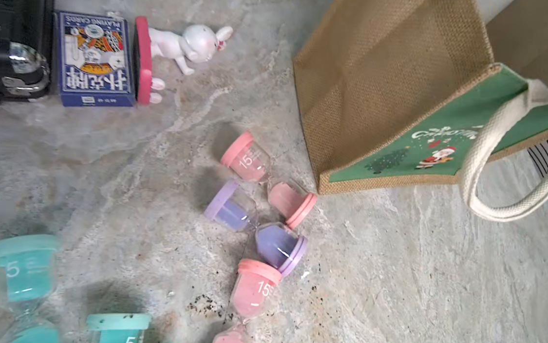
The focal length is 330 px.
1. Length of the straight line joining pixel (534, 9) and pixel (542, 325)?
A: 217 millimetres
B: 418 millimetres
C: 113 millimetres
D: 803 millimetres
B
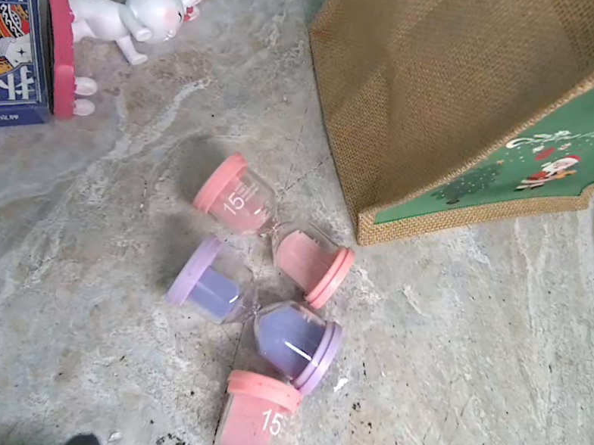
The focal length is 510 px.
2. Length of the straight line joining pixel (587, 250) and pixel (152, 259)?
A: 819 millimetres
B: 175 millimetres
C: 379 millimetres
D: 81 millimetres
C
